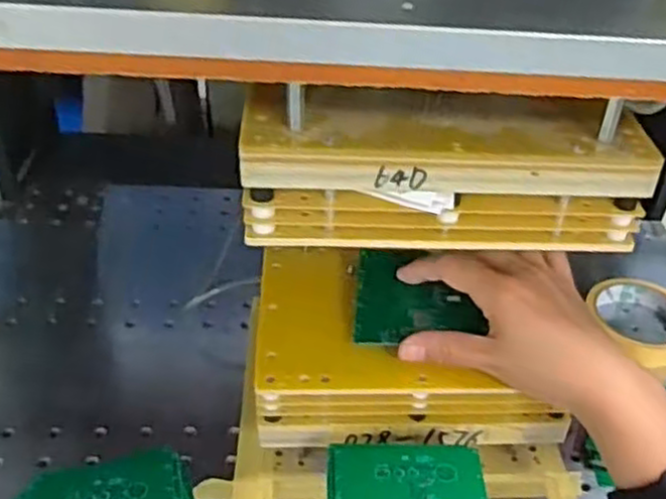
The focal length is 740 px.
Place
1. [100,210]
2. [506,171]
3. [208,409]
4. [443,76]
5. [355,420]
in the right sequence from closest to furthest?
[443,76], [506,171], [355,420], [208,409], [100,210]

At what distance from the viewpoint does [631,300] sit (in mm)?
635

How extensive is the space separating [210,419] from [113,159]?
1.633 feet

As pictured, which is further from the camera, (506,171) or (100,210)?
(100,210)

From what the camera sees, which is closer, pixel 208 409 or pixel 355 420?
pixel 355 420

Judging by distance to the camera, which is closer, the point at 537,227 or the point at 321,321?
the point at 537,227

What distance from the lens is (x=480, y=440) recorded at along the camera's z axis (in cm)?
45.0

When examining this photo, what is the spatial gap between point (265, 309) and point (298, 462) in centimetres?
10.3

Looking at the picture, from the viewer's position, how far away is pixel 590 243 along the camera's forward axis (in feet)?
1.234

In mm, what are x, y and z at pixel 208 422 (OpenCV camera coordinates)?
(-87, 123, 518)

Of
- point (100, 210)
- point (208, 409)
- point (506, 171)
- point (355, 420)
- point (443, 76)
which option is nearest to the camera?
point (443, 76)

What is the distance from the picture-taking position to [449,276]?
44.1 centimetres

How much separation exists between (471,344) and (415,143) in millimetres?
133

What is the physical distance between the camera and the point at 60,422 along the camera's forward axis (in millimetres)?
510

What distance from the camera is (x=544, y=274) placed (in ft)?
1.410

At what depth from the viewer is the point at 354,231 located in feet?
1.216

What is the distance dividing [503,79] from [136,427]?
345mm

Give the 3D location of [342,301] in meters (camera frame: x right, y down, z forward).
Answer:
(0.007, 0.036, 0.493)

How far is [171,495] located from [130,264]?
0.268 m

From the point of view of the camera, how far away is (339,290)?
500 mm

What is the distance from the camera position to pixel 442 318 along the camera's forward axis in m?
0.454

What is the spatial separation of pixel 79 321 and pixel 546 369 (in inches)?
14.67

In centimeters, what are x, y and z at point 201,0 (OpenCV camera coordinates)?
(-5.7, -10.7, 35.1)
